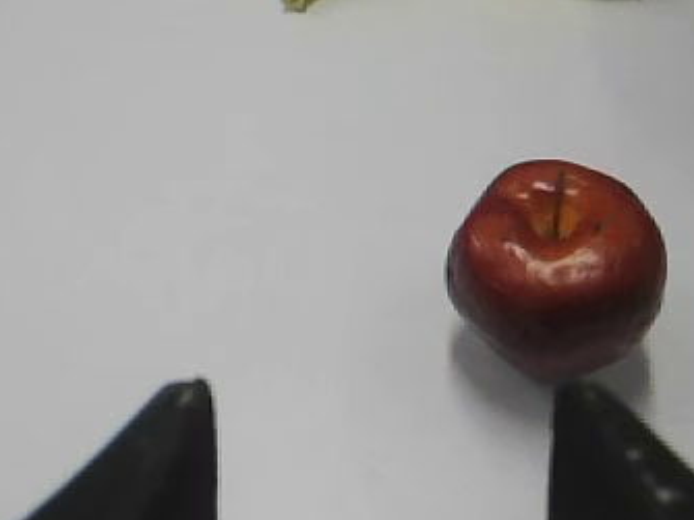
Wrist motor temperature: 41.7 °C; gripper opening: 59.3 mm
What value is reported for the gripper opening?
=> 59.3 mm
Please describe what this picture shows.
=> A glossy dark red apple rests on a plain white surface, with two dark gripper fingers at the bottom edge and small portions of yellowish-green items at the top edge.
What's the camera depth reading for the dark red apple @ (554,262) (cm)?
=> Around 32.2 centimeters
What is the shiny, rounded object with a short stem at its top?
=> It is a dark red apple.
